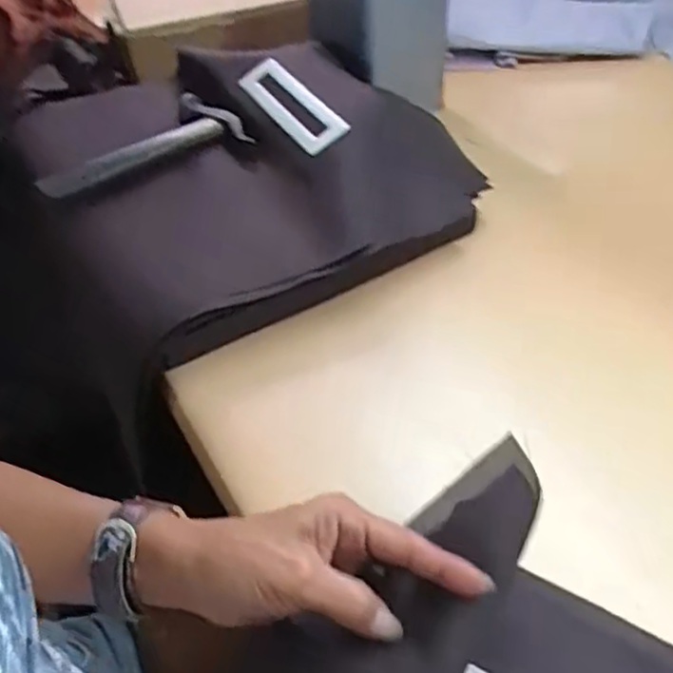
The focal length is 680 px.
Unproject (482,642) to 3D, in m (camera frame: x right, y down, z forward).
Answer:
(0.072, 0.151, 0.338)

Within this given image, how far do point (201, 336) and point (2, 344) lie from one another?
35.7 centimetres

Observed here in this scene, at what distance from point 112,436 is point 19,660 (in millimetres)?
495

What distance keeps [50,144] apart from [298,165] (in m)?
0.277

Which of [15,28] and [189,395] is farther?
[15,28]

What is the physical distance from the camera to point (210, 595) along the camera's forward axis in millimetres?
310

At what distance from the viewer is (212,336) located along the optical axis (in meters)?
0.493

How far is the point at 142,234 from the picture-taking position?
60.8 cm

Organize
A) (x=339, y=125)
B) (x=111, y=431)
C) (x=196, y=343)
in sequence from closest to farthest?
(x=196, y=343) < (x=339, y=125) < (x=111, y=431)

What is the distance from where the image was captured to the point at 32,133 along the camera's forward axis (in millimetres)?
711

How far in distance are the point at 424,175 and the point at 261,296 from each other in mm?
197

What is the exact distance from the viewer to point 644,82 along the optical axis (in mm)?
831

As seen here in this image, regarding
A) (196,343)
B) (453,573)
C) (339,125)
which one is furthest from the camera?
(339,125)

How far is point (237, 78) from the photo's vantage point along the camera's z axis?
0.682 meters

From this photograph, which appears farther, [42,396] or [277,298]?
[42,396]

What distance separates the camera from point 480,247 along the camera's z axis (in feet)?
2.066

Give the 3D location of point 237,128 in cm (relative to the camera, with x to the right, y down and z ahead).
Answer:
(-9.5, -19.8, 65.2)

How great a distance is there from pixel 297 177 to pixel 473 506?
36.4 centimetres

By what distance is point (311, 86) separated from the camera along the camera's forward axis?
2.104ft

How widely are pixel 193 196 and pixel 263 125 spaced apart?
0.305 feet

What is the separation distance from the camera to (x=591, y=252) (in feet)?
2.377

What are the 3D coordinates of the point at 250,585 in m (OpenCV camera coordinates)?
(-0.037, 0.107, 0.294)

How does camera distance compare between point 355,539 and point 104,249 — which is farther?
point 104,249
